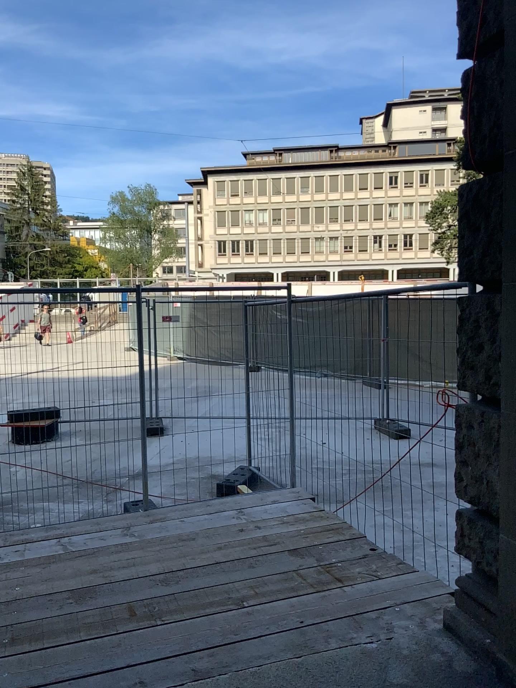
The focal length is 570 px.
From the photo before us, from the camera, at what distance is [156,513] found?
439 cm

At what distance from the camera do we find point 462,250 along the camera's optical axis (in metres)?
2.63

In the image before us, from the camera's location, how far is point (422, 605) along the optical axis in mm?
3002

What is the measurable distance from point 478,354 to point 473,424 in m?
0.32

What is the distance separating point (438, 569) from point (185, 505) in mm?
1996

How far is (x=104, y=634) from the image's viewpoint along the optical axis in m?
2.77

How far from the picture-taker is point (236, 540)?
3.84 m

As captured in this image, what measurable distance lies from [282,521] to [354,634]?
1436 millimetres

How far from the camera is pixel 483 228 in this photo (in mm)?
2506

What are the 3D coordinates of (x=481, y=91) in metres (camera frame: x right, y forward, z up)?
(0.98, 2.51, 1.08)

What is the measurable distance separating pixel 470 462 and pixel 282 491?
2600mm

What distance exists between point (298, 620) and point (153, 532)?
147 cm

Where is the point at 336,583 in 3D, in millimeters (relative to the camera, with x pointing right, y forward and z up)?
(451, 3264, -1409)

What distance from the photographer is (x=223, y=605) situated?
303cm

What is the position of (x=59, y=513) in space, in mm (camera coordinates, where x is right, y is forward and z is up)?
(-1484, 4289, -1327)

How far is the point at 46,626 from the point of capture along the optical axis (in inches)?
112

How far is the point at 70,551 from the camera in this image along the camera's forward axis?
371cm
